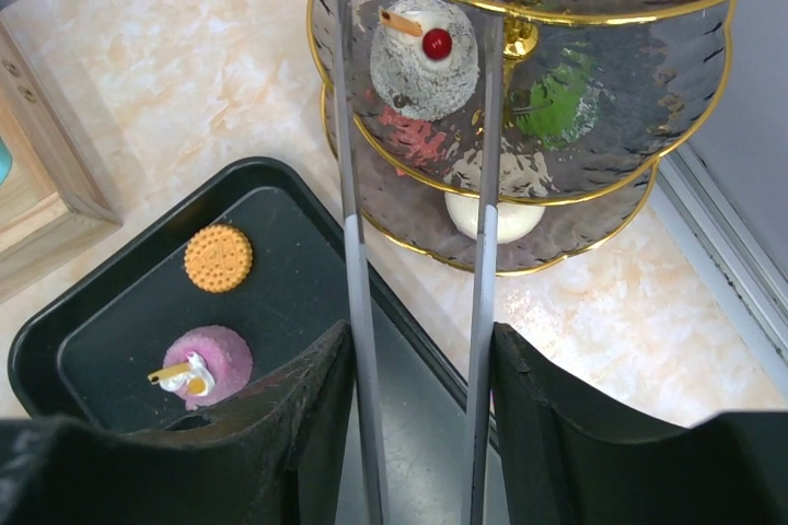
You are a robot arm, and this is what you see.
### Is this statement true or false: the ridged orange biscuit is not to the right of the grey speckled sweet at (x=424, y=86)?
True

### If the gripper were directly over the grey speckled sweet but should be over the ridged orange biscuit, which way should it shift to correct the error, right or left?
Left

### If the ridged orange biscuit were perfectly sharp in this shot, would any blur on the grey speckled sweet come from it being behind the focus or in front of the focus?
In front of the focus

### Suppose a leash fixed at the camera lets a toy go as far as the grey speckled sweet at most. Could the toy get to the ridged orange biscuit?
No

